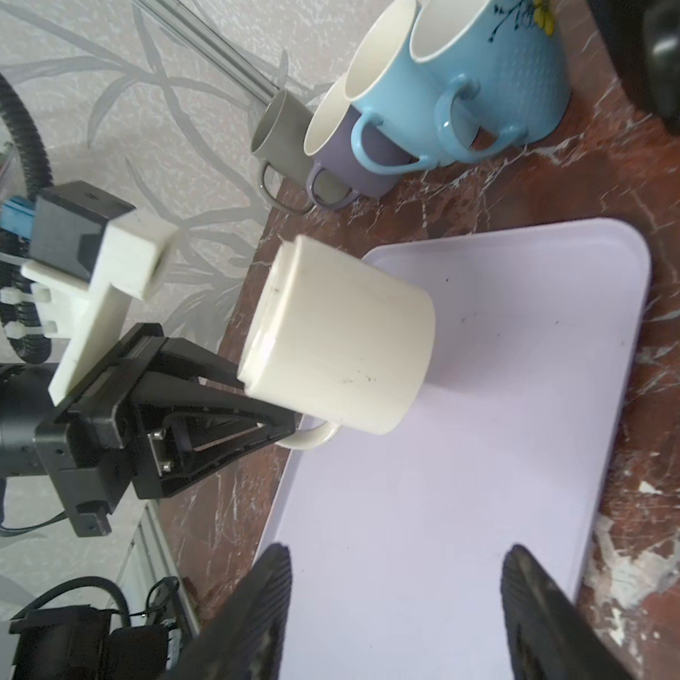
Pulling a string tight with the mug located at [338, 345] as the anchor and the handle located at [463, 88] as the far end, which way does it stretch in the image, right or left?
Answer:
Right
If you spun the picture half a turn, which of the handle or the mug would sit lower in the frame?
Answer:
The handle
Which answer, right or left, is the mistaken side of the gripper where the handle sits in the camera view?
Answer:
Left
